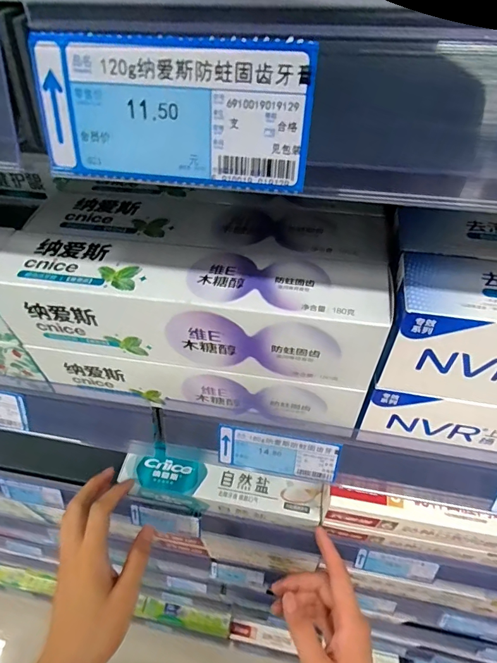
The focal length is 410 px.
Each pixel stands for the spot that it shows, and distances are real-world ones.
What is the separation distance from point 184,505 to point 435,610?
1.387 ft

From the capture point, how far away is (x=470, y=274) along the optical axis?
18.8 cm

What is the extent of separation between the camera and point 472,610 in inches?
22.20

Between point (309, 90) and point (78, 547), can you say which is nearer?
point (309, 90)

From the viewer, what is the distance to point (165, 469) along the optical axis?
0.43 m

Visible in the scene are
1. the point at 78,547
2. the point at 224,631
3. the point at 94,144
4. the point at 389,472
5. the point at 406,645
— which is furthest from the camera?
the point at 224,631

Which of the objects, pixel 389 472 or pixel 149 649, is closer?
pixel 389 472

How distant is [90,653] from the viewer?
0.34 meters

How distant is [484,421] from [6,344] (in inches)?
11.40

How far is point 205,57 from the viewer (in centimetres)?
11.3

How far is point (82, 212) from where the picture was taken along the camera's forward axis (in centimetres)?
24.9

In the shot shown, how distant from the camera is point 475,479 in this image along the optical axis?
0.875 feet

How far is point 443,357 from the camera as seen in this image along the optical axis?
0.631 ft

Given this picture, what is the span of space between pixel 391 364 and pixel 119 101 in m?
0.16

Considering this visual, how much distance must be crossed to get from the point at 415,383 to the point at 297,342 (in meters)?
0.07

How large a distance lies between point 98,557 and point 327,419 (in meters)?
0.26

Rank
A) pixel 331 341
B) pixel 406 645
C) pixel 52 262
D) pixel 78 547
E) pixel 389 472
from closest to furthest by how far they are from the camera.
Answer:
pixel 331 341, pixel 52 262, pixel 389 472, pixel 78 547, pixel 406 645

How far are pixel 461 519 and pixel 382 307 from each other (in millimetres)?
261

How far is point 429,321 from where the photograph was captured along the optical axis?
178 millimetres

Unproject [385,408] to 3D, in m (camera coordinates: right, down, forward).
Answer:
(0.079, 0.044, 0.235)

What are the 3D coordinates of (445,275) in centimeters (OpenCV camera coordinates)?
(9.1, -2.6, 18.8)

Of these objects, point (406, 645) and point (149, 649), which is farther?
point (149, 649)

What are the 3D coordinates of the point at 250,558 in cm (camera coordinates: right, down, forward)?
(0.3, 32.1, 57.3)
